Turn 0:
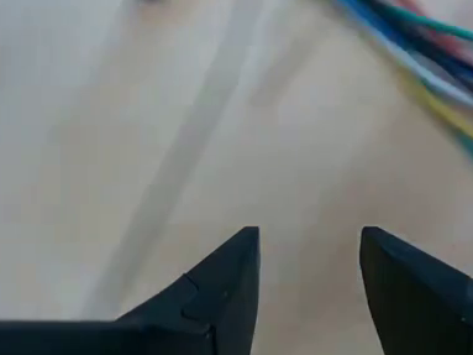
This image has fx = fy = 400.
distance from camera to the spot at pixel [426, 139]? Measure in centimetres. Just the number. 15.2
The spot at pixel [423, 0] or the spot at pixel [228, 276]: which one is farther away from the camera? spot at pixel [423, 0]
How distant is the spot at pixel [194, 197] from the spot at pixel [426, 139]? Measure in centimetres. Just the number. 9.4
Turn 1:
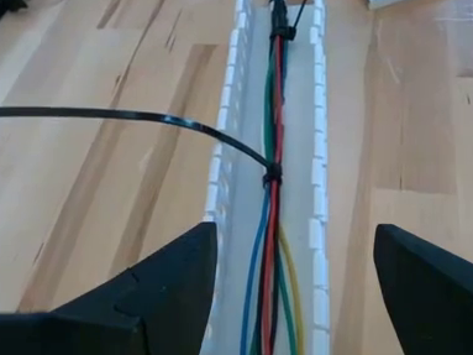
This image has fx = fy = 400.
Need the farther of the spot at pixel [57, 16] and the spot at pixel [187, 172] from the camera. spot at pixel [57, 16]
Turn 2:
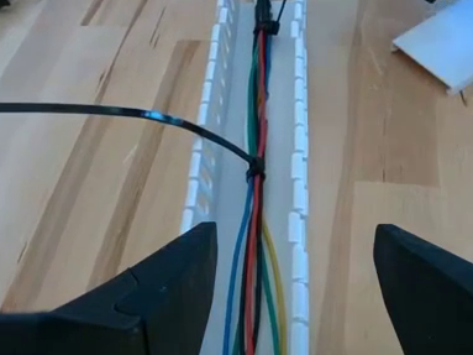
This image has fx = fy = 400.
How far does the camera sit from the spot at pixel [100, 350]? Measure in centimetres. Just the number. 4.6
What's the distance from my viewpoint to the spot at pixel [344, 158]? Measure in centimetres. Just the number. 22.7
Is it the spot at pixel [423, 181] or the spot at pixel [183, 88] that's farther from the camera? spot at pixel [183, 88]
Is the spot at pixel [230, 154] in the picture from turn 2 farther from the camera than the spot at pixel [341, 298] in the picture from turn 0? Yes
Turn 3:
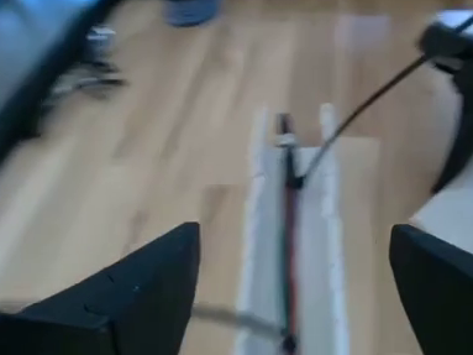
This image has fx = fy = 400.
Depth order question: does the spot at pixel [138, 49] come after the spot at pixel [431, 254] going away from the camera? Yes
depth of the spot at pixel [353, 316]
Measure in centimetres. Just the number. 23.4
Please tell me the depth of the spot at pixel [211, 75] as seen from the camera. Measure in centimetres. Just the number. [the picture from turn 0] 15.6
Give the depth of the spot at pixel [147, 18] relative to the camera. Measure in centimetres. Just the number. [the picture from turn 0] 15.7
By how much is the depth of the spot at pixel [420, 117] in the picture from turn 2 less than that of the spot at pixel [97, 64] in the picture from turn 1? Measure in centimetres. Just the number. 8.0
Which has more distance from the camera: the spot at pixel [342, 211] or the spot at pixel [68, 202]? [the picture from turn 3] spot at pixel [68, 202]
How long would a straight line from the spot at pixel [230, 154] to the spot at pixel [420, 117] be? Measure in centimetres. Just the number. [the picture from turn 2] 11.6
